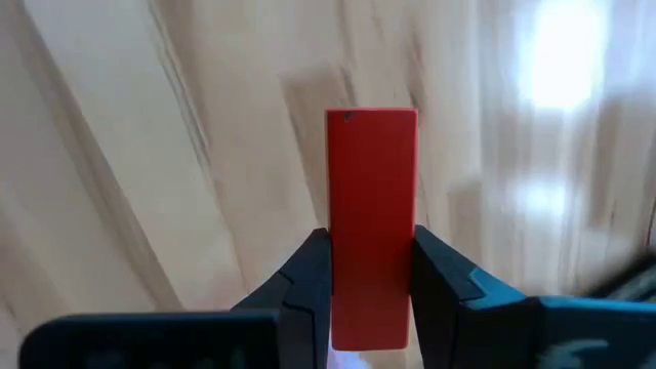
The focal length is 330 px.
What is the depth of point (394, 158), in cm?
9.1
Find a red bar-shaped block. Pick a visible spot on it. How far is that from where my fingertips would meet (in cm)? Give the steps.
Where the fingertips would meet: at (366, 242), depth ≈ 10.9 cm
Red bar-shaped block: at (372, 133), depth ≈ 8.9 cm
Ahead = object depth − fingertip depth = 8.9 − 10.9 = -2.0 cm
Right of the fingertips ≈ 0.0 cm
Down from the fingertips ≈ -3.2 cm
Straight-line distance = √(ahead² + right² + down²) = √((-2.0)² + 0.0² + (-3.2)²) = 3.8 cm
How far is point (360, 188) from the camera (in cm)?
9.1
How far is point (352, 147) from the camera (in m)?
0.089
